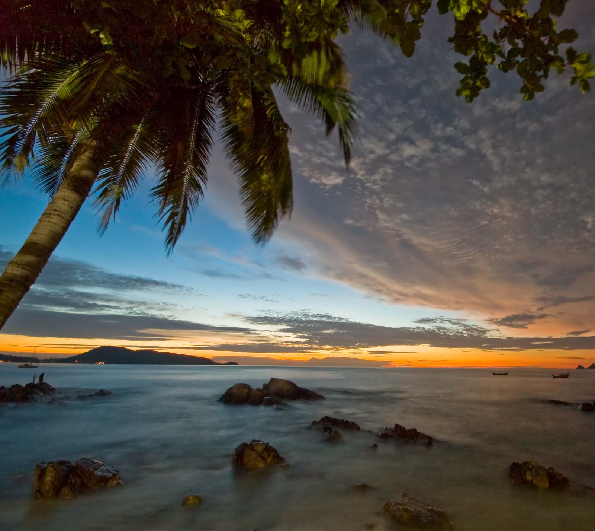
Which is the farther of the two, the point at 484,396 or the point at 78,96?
the point at 484,396

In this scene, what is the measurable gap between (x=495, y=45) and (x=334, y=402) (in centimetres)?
2492

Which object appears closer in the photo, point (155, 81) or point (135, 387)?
point (155, 81)

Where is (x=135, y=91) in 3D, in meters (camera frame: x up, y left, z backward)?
(3.10, 2.90, -5.75)

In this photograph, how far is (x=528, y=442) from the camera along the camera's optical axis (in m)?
12.8

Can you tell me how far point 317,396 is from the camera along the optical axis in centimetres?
2427

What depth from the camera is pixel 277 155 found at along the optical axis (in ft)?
27.0

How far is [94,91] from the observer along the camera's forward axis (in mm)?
5094

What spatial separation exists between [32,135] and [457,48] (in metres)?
6.67

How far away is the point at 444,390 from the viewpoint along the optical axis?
40.2 meters

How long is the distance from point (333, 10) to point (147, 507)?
8.13 meters

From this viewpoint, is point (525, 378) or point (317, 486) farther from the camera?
point (525, 378)

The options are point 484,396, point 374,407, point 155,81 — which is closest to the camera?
point 155,81

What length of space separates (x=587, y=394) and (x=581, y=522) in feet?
139

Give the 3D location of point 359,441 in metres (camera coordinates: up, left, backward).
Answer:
(-6.03, -2.12, -11.08)

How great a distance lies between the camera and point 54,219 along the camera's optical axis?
4371 millimetres

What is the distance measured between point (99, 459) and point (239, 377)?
211 ft

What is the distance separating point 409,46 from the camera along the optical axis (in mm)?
1981

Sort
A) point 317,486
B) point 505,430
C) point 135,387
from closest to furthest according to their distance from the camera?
point 317,486, point 505,430, point 135,387

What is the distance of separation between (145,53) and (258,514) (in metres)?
7.98

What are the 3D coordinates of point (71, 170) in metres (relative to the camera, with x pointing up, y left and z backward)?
(1.49, 3.55, -5.06)

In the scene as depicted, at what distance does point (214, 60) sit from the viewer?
3.21 meters

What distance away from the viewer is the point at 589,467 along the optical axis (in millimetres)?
9641
